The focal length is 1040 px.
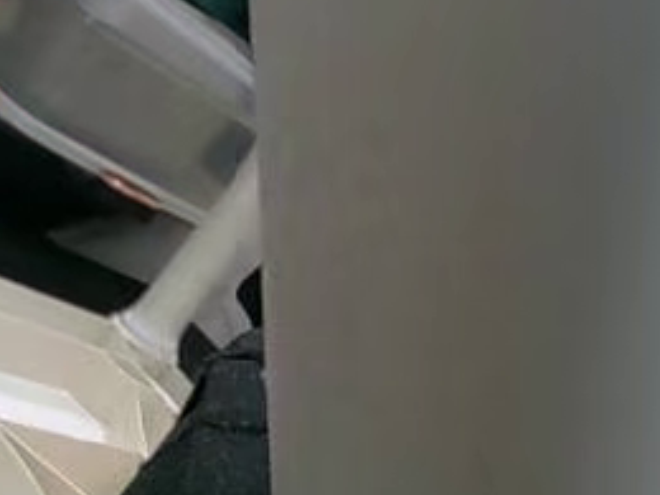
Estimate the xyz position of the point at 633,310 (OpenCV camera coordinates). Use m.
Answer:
(0.017, 0.004, 0.056)

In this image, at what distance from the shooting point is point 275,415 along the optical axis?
6.7 centimetres

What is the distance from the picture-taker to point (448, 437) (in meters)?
0.062

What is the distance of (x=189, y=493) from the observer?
0.072 m

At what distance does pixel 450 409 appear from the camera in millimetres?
61

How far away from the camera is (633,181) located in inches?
2.13

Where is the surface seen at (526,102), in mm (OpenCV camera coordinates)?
(10, -8, 54)

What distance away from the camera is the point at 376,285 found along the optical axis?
6.1 centimetres

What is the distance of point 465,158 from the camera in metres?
0.056

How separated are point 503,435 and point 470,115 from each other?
0.019 metres

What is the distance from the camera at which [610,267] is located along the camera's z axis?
0.056 m

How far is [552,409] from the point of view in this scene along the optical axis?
5.9 centimetres

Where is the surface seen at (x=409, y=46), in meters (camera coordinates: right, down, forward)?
(0.004, -0.011, 0.056)
